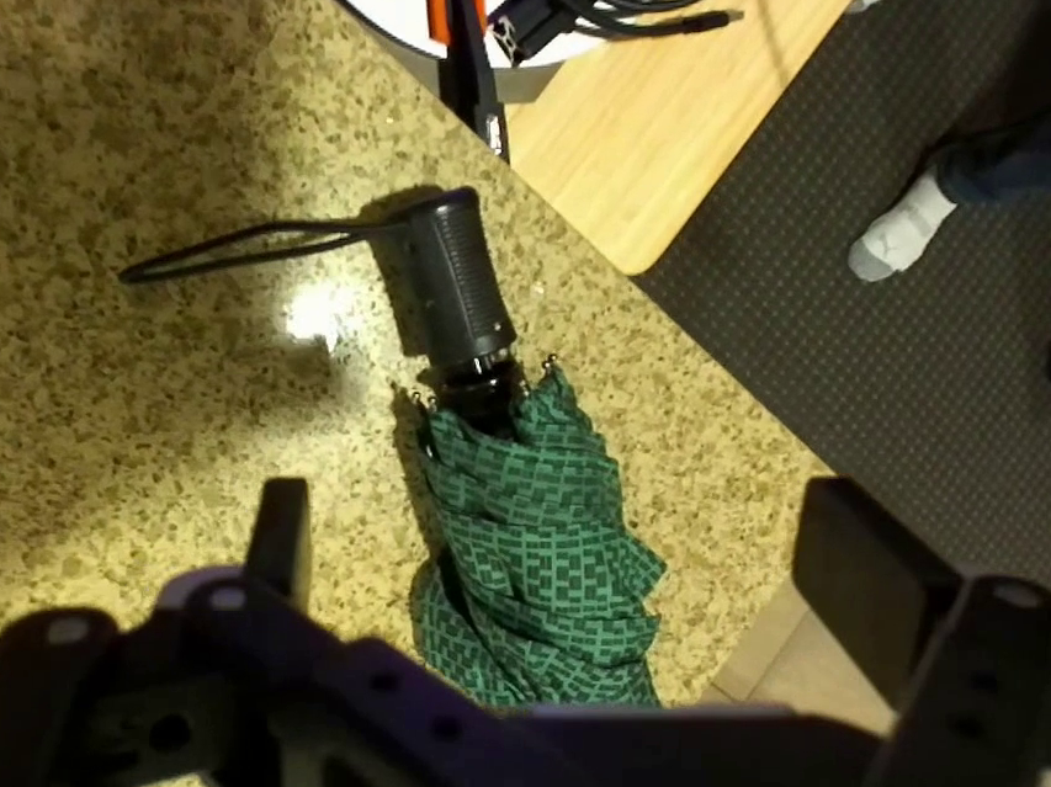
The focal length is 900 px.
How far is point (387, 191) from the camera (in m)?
0.335
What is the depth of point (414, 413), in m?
0.351
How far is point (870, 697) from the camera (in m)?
1.600
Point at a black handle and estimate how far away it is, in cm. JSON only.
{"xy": [460, 304], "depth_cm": 31.3}
